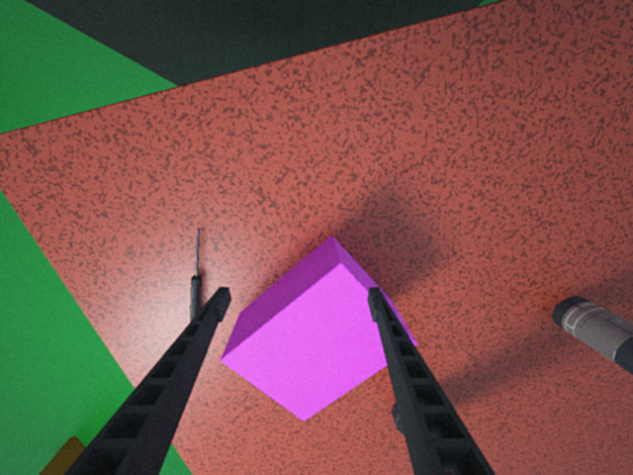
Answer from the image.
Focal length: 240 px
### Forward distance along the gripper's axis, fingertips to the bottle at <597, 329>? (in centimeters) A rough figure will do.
10 cm

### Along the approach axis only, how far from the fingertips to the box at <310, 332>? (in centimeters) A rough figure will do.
6 cm

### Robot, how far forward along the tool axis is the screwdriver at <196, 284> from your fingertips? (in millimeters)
128 mm

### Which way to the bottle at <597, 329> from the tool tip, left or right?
right

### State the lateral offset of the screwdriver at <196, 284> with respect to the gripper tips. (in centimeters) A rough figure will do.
left 14 cm

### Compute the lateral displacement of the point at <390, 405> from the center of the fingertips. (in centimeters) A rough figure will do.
right 14 cm

